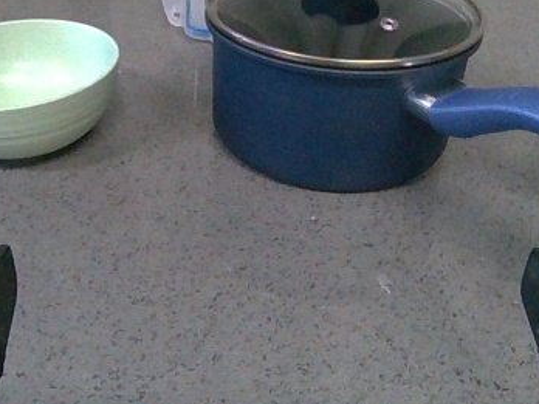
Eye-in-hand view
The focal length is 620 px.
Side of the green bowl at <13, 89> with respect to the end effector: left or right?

left

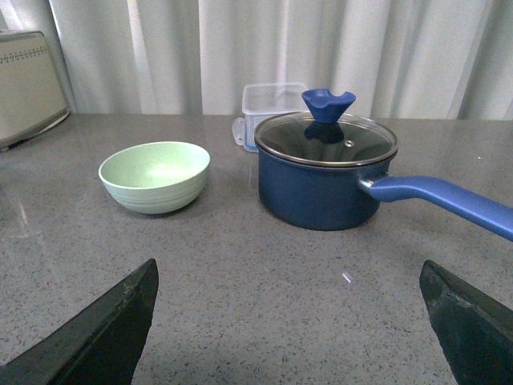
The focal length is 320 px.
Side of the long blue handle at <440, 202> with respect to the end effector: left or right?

right

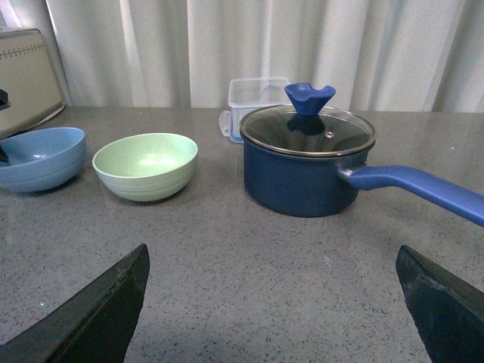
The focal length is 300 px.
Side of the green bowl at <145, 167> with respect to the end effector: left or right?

left

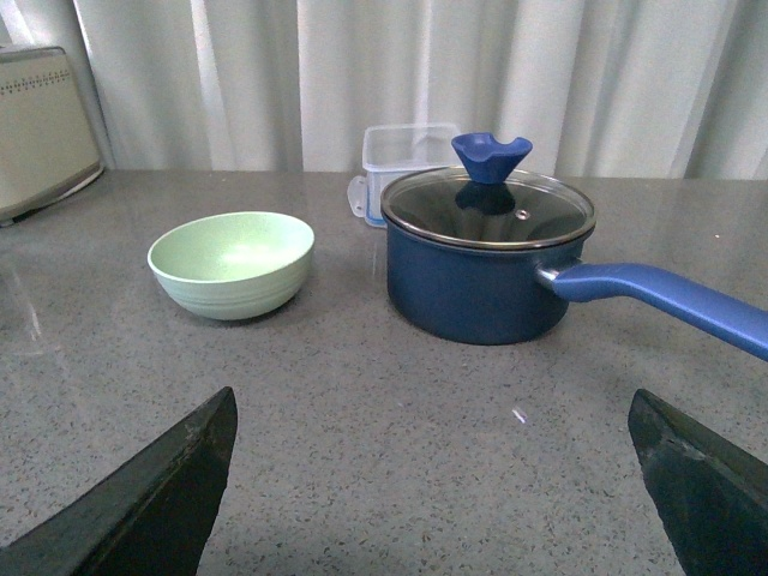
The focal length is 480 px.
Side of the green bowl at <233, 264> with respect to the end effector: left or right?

left

